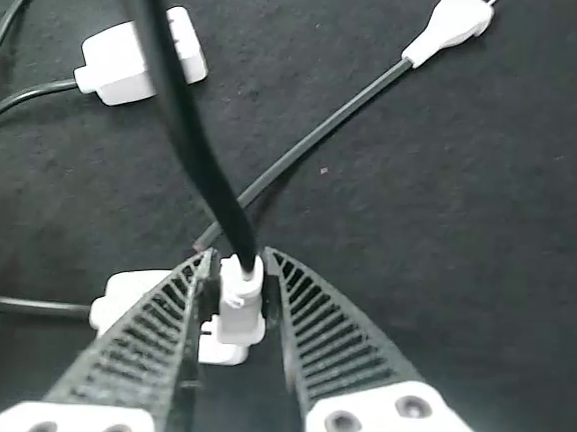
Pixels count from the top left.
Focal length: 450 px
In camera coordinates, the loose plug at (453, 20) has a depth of 20cm.
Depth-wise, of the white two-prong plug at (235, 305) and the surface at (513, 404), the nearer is the white two-prong plug at (235, 305).
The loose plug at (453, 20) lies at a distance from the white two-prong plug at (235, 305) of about 16cm.
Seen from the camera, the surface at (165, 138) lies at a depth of 20cm.
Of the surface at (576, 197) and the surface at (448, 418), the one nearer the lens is the surface at (448, 418).
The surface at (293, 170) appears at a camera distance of 19cm.
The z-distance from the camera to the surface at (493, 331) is 16cm.
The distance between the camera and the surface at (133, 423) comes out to 7cm.
